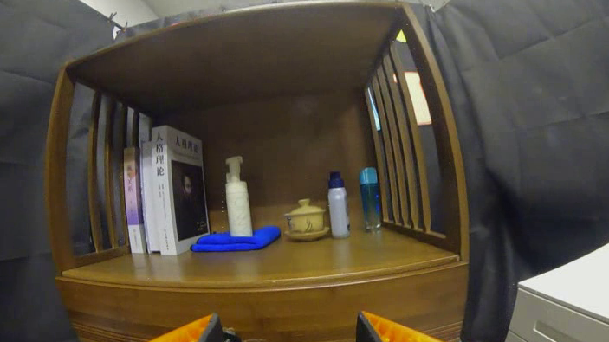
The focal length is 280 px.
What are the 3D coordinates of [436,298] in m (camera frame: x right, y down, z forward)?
(0.136, 0.142, 0.236)

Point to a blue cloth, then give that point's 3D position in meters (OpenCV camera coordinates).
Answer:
[238,243], at (-0.108, 0.136, 0.442)

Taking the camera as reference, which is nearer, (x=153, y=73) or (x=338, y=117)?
(x=153, y=73)

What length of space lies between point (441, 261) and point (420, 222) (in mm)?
204

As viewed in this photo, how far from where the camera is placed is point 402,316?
23.4 centimetres

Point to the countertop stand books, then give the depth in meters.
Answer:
(169, 191), 0.437 meters

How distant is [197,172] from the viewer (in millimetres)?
573

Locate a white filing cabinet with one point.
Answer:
[598,304]

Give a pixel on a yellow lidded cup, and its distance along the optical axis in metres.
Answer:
(306, 219), 0.485 metres

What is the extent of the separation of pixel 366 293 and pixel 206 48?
455 millimetres

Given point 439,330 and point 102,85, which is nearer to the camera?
point 439,330

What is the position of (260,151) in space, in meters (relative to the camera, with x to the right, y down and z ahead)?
(-0.099, -0.053, 0.634)

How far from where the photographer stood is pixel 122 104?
0.490 metres

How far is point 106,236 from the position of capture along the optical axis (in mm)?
393

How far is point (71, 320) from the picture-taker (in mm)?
222

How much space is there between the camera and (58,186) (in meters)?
0.280

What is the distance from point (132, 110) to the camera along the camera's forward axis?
53.5 centimetres

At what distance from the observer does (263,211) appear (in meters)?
0.609

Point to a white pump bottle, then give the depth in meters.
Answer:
(238, 200), 0.508 meters

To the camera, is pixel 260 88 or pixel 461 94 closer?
pixel 260 88

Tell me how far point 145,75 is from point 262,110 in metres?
0.290

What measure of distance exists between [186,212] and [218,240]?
0.094 m
